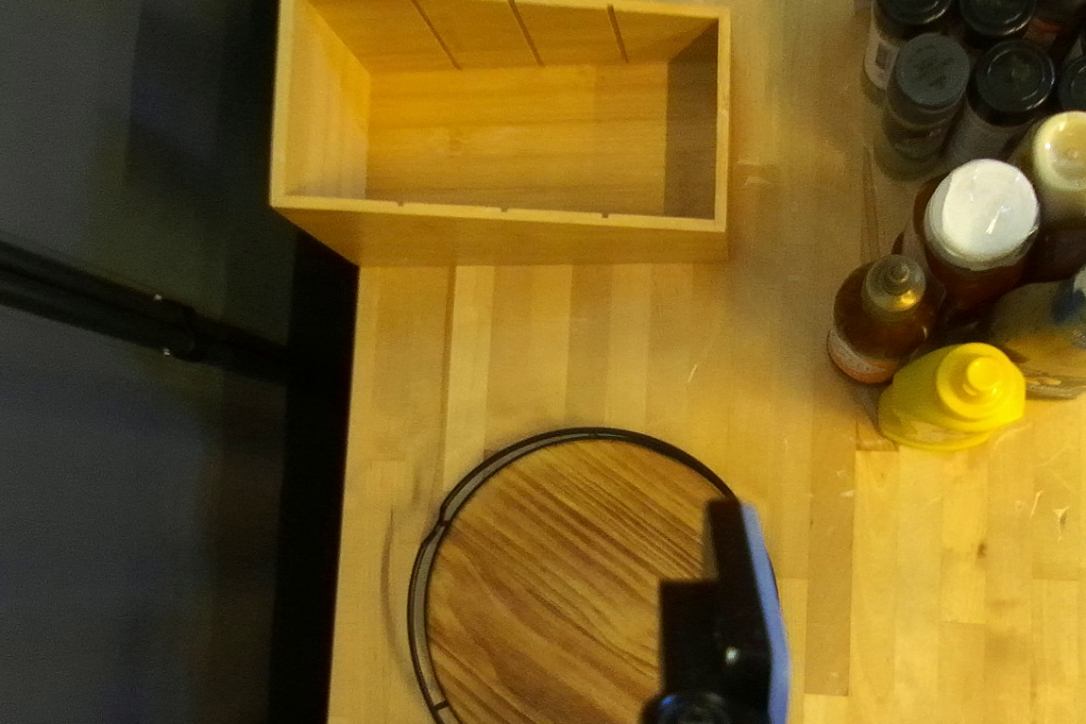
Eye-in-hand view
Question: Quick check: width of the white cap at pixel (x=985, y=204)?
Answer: 58 mm.

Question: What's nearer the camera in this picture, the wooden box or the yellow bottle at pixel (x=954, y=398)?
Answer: The yellow bottle.

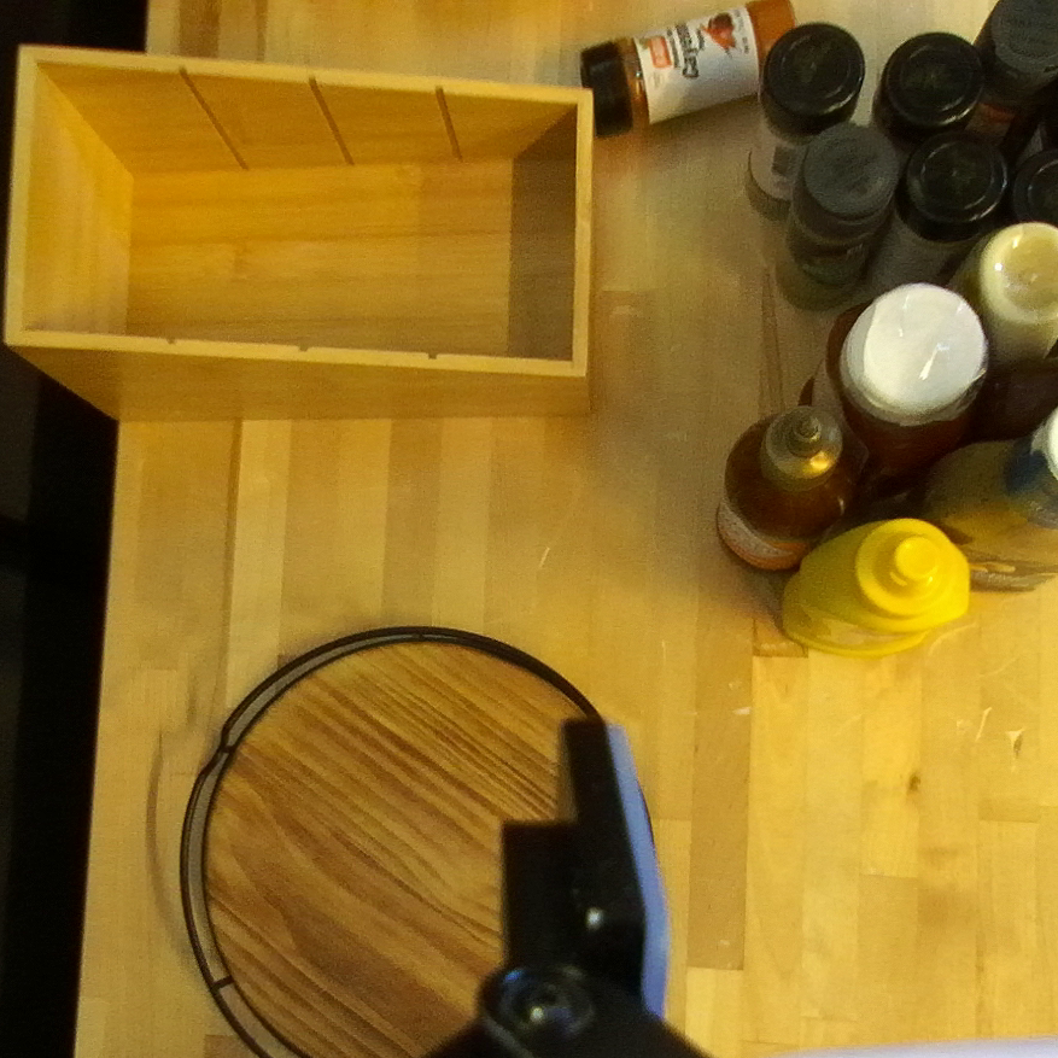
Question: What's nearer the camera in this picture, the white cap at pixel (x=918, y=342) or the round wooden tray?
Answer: The white cap.

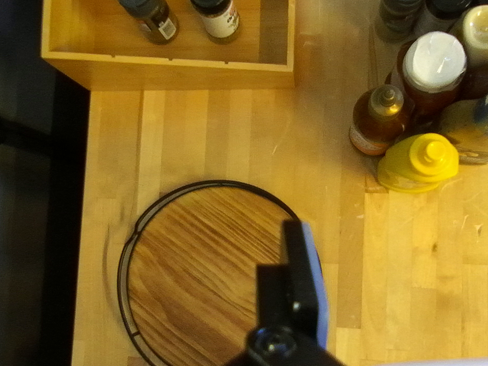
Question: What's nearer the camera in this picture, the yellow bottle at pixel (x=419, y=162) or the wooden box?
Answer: The yellow bottle.

